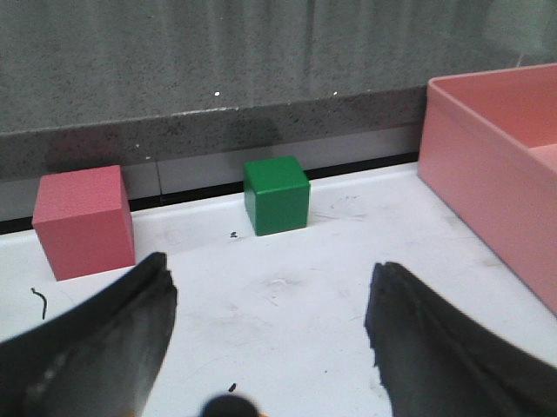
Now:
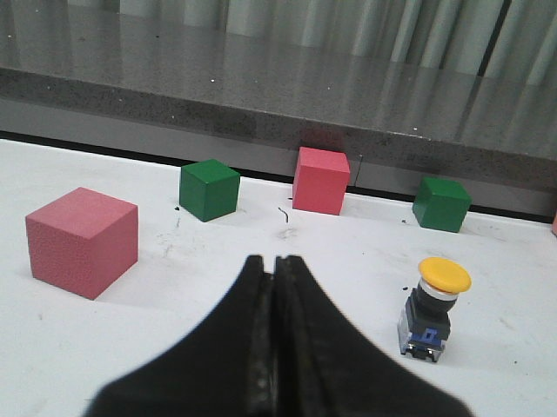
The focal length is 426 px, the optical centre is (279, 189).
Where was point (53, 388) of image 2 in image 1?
out of view
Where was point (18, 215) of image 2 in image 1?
out of view
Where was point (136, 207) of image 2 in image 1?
out of view
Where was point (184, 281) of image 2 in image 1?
out of view
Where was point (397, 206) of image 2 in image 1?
[224, 207]
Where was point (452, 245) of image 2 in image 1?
[298, 255]
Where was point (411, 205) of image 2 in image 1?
[243, 199]
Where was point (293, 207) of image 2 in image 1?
[57, 278]
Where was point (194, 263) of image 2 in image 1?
out of view
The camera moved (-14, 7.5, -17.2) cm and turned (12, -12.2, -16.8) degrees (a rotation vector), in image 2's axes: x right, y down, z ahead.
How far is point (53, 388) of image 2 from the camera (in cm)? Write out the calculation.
In image 1: out of view, so can't triangulate
Estimated depth: about 27.0 cm
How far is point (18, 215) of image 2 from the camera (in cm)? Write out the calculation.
In image 1: out of view, so can't triangulate
Estimated depth: about 42.6 cm
